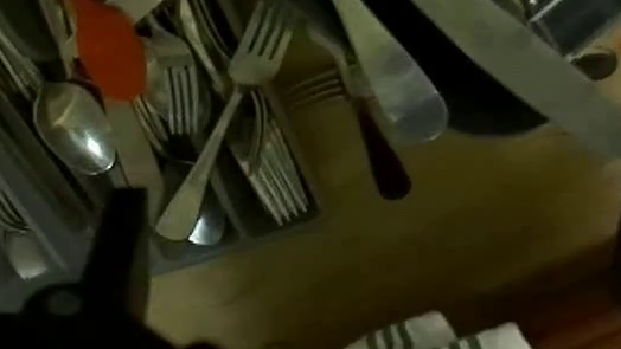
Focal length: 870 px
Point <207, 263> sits 662 mm from the camera.
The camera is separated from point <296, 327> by 715 mm.
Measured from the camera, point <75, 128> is 527 mm away.
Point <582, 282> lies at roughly 689 mm from the camera.
